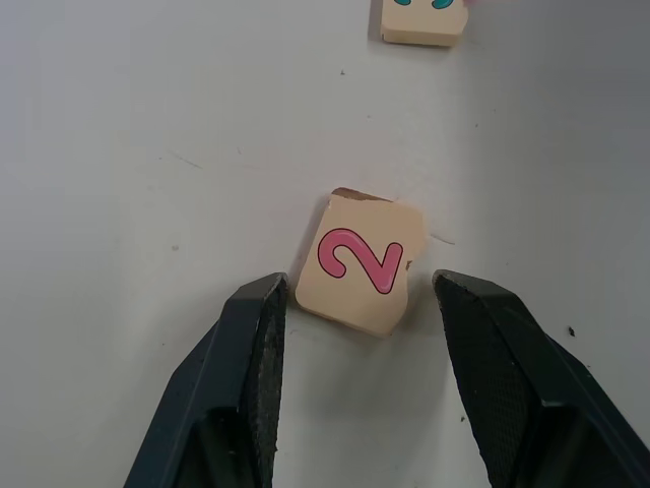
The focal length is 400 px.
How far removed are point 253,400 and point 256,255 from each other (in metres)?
0.048

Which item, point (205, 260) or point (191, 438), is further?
point (205, 260)

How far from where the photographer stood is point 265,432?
0.068 meters

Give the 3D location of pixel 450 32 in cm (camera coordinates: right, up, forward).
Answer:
(3.9, 6.6, 12.4)

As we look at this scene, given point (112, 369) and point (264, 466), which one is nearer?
point (264, 466)

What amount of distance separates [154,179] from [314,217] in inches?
1.78

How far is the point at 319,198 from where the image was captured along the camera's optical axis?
0.359ft

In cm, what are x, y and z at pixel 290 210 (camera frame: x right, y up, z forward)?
(-0.9, 0.9, 10.8)

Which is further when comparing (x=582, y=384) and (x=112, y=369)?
(x=112, y=369)

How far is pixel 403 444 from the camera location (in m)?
0.092

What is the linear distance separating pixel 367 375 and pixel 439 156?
0.211 feet

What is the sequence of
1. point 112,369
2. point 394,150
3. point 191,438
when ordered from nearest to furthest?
point 191,438
point 112,369
point 394,150

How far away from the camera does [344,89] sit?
0.121 m

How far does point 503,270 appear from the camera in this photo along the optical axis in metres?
0.106

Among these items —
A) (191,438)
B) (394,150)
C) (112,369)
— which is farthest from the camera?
(394,150)

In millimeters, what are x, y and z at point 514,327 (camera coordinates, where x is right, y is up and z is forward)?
(33, -15, 69)

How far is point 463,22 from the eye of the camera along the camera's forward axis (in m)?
0.125

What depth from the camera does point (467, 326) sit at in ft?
0.263

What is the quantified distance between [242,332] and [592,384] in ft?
0.184

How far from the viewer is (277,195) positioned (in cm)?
10.9

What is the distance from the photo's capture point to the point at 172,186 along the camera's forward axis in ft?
0.359

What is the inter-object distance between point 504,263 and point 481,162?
3.1cm
